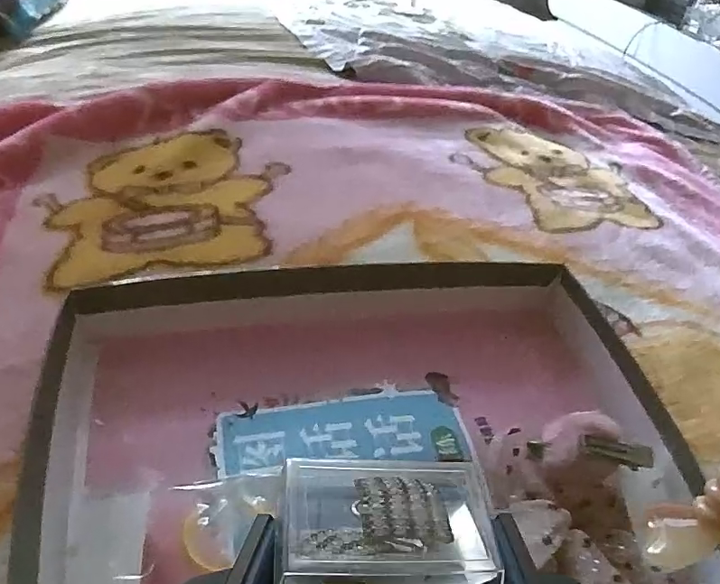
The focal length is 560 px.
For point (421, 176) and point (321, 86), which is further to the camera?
point (321, 86)

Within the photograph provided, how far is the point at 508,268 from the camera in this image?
1.113ft

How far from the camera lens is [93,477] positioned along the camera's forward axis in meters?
0.229

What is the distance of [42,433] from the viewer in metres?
0.213

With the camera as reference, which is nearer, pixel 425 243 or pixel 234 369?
pixel 234 369

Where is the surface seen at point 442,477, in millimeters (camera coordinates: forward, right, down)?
(107, 17, 37)

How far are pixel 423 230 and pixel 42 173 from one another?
0.338 m

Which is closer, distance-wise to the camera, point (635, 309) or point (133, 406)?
point (133, 406)

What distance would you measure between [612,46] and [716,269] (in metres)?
1.754

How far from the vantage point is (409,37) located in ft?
2.902

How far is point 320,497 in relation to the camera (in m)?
0.105

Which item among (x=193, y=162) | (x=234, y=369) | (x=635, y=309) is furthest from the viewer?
(x=193, y=162)

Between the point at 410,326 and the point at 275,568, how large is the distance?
0.793 ft

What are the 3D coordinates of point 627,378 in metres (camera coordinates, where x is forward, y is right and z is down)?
(0.284, 0.150, 0.044)

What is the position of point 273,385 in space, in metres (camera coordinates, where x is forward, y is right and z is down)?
(0.285, -0.045, 0.048)

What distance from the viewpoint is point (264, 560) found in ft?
0.307

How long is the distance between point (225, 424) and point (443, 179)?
313 millimetres

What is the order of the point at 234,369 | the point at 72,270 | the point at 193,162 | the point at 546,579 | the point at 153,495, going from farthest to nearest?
1. the point at 193,162
2. the point at 72,270
3. the point at 234,369
4. the point at 153,495
5. the point at 546,579

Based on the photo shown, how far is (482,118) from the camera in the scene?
0.613m

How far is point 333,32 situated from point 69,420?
2.572 ft

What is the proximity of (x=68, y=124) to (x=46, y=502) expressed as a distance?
40.1 cm

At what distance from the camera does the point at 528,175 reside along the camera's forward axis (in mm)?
525

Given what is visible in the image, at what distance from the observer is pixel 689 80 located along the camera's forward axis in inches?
60.54
